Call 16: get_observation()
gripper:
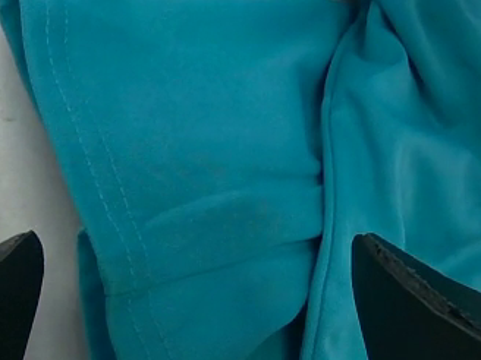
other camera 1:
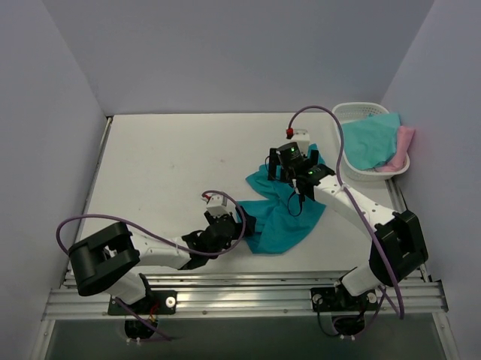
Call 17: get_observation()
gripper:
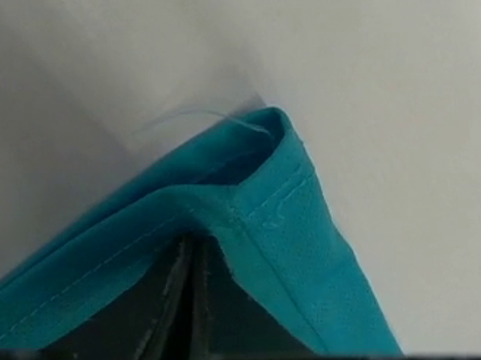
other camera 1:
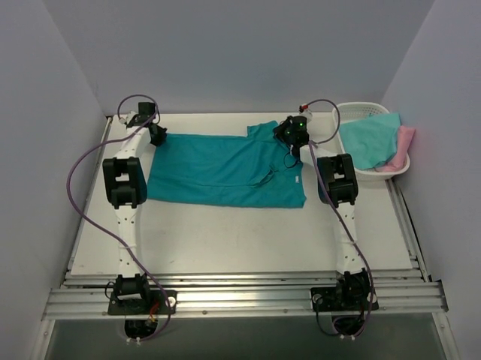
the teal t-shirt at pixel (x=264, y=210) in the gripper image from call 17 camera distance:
6.0 inches
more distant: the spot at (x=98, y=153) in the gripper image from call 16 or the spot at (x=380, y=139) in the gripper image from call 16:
the spot at (x=380, y=139) in the gripper image from call 16
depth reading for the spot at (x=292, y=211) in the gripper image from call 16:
8.1 inches
